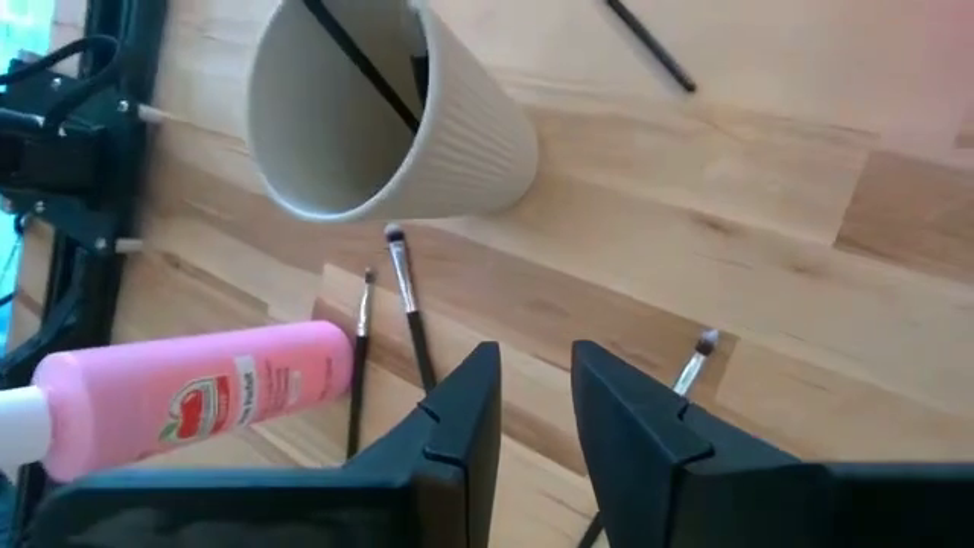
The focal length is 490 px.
Calling sorted(objects, key=lambda o: o.y) on pixel coordinates with y pointing down, which is last, the beige paper cup or the white cap seen at (25,411)?
[A] the white cap
[B] the beige paper cup
[A] the white cap

Of the beige paper cup and the white cap seen at (25,411), how many sit further right in the photo than the white cap seen at (25,411): one or none?
[A] one
[B] none
[A] one

To measure how far the beige paper cup is from the gripper, holding the tape's zero end at the beige paper cup, which way would the tape run as seen from the camera, right or left?
[A] right
[B] left
[A] right

In a y-up frame laid over the photo, is the y component of the offset vector from the beige paper cup toward the white cap seen at (25,411) negative or positive?
[A] positive
[B] negative
[B] negative

